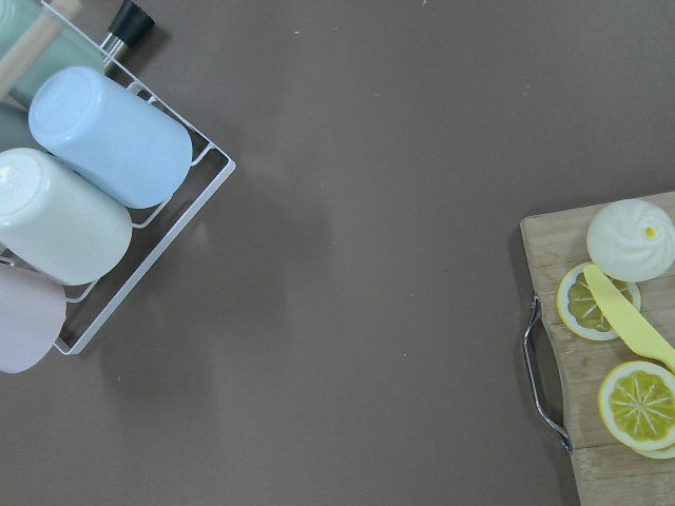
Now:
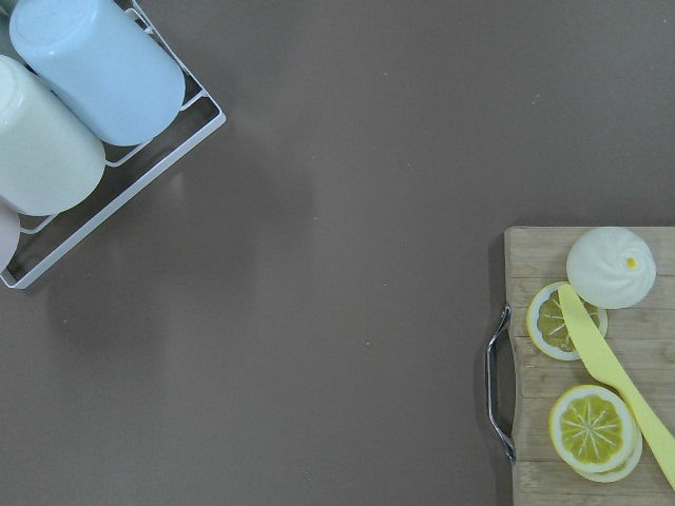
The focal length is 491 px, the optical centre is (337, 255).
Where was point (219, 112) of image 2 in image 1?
[229, 160]
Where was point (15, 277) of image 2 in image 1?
[68, 344]
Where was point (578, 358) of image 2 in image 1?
[617, 337]
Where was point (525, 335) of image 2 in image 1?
[559, 322]
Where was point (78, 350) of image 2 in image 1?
[135, 404]
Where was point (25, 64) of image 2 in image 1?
[47, 152]
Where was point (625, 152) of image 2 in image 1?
[628, 124]
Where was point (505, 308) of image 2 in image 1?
[534, 298]
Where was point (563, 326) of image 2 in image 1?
[595, 306]
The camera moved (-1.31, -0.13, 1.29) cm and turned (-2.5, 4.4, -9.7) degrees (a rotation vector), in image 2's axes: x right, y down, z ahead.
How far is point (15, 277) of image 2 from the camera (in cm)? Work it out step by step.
Same point in image 1: (68, 344)
Lens distortion: small
Without the rotation = (68, 344) rotated by (2.5, -4.4, 9.7) degrees = (8, 274)
Parallax in x = 8 - 15 = -7 px, too small to triangulate
Depth by eye: about 41.0 cm
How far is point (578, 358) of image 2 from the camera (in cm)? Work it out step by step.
Same point in image 1: (617, 337)
Lens distortion: small
Without the rotation = (617, 337) rotated by (2.5, -4.4, 9.7) degrees = (552, 353)
Parallax in x = 552 - 578 = -26 px
Pixels from centre = 552 - 337 = 215 px
Depth = (focal length * move right - pixels from centre * move ahead) / parallax = (491 * (-1.31) - 215 * 1.29) / (-26) = (-643.21 - 277.35) / (-26) = -920.56 / (-26) = 35.4 cm
